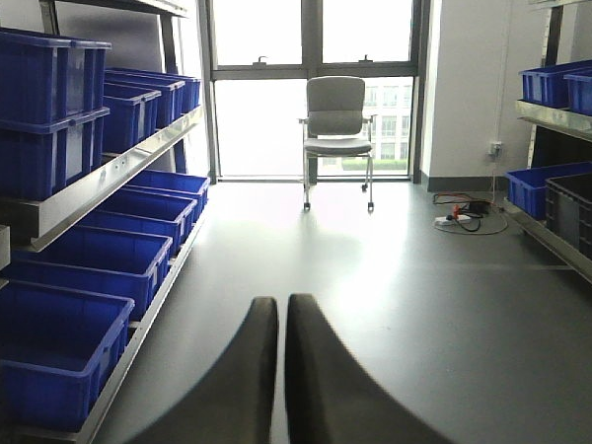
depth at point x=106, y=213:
197 cm.
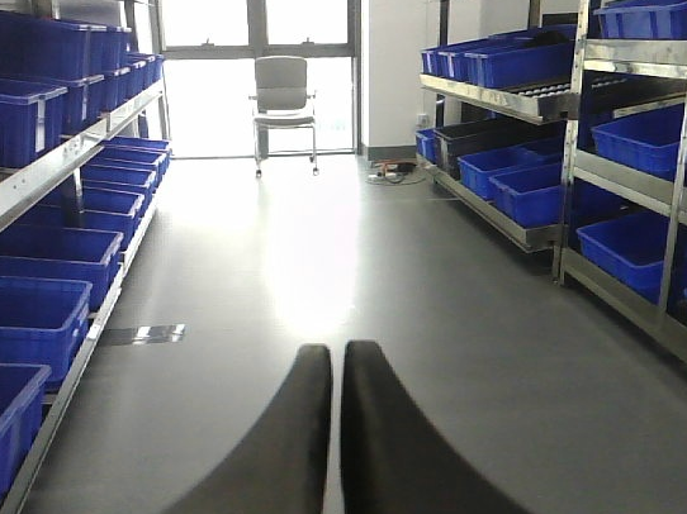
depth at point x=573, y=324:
225 cm.
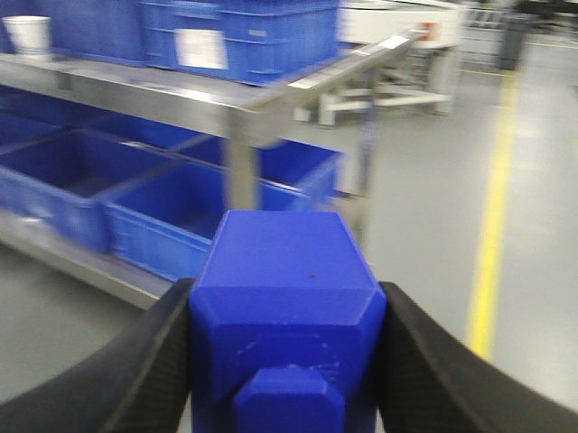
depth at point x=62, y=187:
156 cm.
